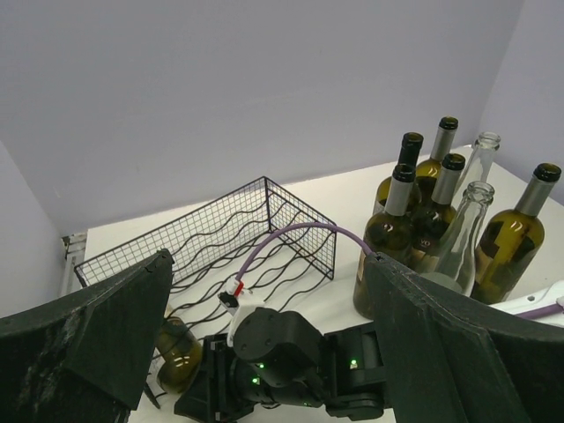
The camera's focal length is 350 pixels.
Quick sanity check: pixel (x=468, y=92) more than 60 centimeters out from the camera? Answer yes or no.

Yes.

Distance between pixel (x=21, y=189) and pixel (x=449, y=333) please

83 centimeters.

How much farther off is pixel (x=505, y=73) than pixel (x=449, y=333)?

85 centimeters.

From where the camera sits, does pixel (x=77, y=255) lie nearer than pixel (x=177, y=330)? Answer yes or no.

No.

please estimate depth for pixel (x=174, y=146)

77 centimeters.

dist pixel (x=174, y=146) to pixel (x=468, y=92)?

81 centimeters.

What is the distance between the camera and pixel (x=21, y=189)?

68 centimeters.

